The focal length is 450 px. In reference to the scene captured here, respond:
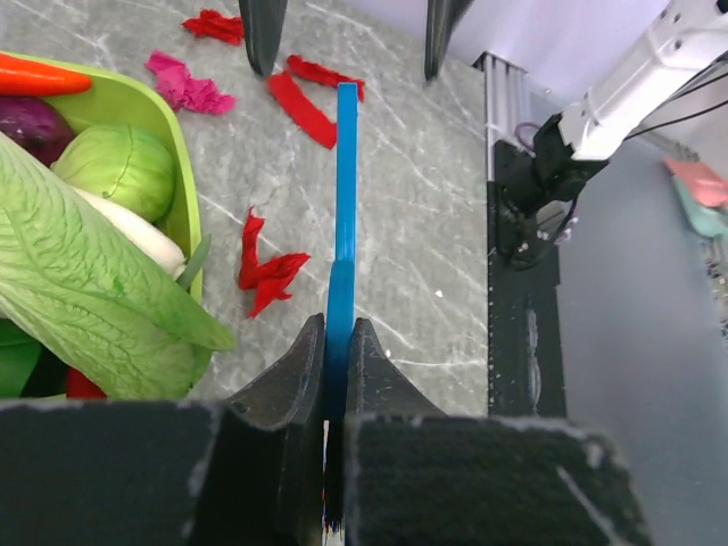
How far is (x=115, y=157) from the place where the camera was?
0.336 meters

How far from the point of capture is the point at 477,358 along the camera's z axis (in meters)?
0.532

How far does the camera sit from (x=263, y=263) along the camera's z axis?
0.462 m

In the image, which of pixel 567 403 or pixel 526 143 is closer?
pixel 567 403

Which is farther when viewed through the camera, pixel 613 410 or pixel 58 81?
pixel 613 410

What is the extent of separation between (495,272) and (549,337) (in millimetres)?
113

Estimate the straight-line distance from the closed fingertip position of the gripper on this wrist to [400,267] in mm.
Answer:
388

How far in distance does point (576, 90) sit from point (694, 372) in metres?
0.527

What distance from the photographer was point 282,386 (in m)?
0.089

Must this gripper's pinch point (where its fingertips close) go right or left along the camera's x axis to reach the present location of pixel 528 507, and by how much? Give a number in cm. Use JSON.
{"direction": "right", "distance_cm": 1.8}

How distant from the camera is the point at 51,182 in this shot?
0.266 metres

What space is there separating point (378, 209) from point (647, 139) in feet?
2.267

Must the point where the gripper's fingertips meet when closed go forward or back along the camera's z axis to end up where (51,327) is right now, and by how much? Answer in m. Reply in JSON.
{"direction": "forward", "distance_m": 0.091}

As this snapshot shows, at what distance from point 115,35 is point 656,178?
3.046 ft

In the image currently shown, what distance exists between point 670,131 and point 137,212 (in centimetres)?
104.0

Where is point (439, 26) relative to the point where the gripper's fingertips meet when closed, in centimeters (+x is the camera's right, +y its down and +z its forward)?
(3.3, -10.5, 0.5)

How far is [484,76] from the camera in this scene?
74.2 cm

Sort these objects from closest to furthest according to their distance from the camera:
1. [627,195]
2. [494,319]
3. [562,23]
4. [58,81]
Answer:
[58,81]
[494,319]
[562,23]
[627,195]

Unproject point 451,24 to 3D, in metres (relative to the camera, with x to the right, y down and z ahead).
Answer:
(0.032, -0.090, 0.158)

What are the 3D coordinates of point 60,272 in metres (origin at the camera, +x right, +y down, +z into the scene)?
(-0.166, -0.002, 0.243)

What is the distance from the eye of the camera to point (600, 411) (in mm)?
581

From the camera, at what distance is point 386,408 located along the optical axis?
0.077 metres

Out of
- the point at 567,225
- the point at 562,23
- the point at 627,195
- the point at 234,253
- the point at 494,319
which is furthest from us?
the point at 627,195

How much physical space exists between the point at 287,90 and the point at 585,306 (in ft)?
1.659

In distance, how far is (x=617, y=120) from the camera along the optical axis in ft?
1.539

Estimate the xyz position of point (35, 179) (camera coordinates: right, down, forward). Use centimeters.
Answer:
(-19.1, -5.7, 25.8)

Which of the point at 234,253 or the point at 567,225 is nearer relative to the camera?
the point at 234,253
